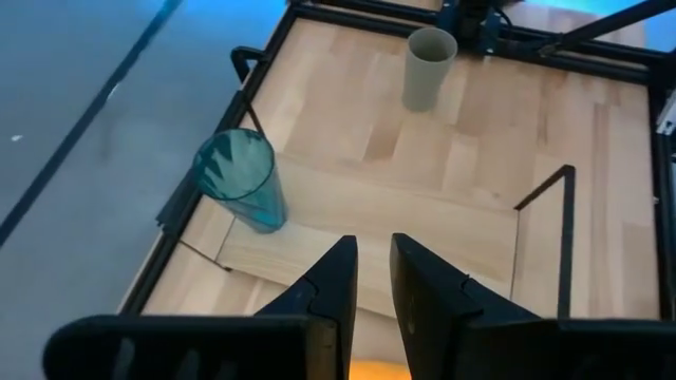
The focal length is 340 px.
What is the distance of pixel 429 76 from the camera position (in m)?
0.545

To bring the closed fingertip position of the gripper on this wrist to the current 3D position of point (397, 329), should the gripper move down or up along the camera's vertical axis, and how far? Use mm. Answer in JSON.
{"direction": "down", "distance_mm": 171}

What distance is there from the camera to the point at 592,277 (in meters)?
0.506

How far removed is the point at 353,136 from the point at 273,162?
0.274m

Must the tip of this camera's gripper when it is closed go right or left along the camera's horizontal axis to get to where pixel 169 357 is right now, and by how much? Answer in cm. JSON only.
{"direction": "left", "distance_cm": 2.8}

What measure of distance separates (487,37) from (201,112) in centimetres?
149.9

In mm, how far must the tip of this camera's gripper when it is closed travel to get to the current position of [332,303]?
48

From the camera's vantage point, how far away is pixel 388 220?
1.652 ft

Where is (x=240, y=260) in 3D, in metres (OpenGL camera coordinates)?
(-0.143, -0.095, -0.486)

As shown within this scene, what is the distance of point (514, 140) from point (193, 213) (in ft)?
1.858

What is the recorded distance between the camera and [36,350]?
4.210 ft

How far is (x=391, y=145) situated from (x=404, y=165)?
0.046 metres

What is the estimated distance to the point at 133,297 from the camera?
1.616 ft

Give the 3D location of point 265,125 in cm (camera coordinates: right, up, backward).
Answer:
(-13.9, 12.7, -63.2)

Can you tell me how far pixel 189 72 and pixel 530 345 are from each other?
2.166 m

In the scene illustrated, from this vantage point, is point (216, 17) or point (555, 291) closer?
point (555, 291)

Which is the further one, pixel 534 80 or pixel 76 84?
pixel 76 84

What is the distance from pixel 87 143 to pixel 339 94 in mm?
1634

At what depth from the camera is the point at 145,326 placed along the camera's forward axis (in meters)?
0.034

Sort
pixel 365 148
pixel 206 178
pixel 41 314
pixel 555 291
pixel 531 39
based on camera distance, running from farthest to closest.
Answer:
1. pixel 41 314
2. pixel 531 39
3. pixel 365 148
4. pixel 555 291
5. pixel 206 178

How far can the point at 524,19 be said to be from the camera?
730mm

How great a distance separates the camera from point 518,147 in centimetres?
60.4

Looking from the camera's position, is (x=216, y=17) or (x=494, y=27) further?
(x=216, y=17)

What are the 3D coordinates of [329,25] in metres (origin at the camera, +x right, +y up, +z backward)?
(-0.026, 0.369, -0.747)

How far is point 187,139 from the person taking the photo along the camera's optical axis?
5.569 ft

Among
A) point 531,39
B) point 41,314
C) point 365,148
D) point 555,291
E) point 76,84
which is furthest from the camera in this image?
point 76,84

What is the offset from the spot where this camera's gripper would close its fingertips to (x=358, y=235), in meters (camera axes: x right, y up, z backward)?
(0.015, -0.042, -0.385)
